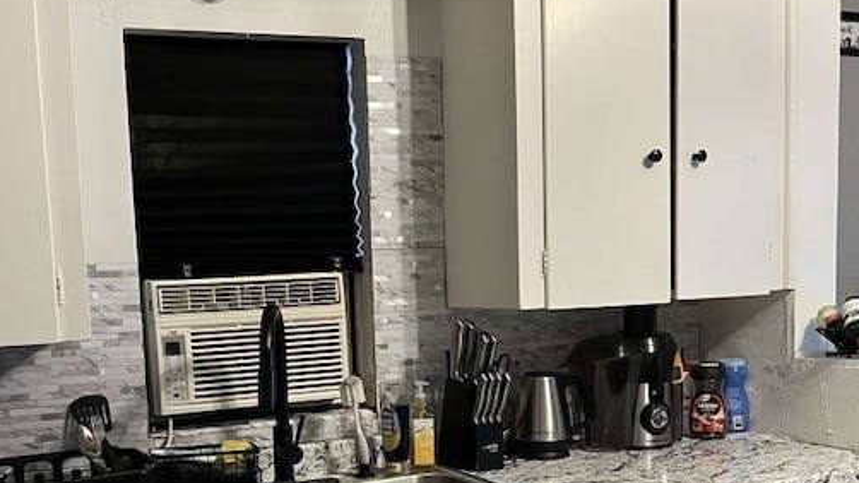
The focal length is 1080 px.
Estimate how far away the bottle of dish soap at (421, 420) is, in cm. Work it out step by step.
Opposite edges: (423, 382), (423, 469)
Real size ≈ 21.1 cm
Size in the image = 469 - 382 = 87 px
Depth = focal length × real size / size in the image = 1080 × 21.1 / 87 = 261.9 cm
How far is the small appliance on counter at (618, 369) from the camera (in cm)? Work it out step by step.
Opposite edges: (631, 307), (631, 450)
Real size ≈ 36.2 cm
Size in the image = 450 - 307 = 143 px
Depth = focal length × real size / size in the image = 1080 × 36.2 / 143 = 273.4 cm
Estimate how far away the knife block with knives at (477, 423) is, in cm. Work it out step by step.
Opposite edges: (473, 379), (473, 472)
Real size ≈ 22.0 cm
Size in the image = 472 - 379 = 93 px
Depth = focal length × real size / size in the image = 1080 × 22.0 / 93 = 255.5 cm
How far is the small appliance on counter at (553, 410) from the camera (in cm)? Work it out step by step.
Opposite edges: (549, 371), (549, 459)
Real size ≈ 21.8 cm
Size in the image = 459 - 371 = 88 px
Depth = focal length × real size / size in the image = 1080 × 21.8 / 88 = 267.5 cm
